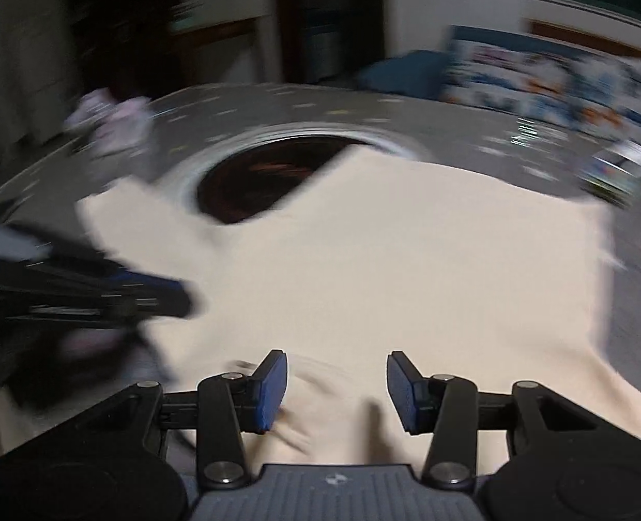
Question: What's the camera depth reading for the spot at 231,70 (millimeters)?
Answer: 2637

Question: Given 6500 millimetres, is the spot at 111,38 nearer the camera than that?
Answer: Yes.

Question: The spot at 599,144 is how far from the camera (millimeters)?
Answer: 461

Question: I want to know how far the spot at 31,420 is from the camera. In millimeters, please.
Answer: 188

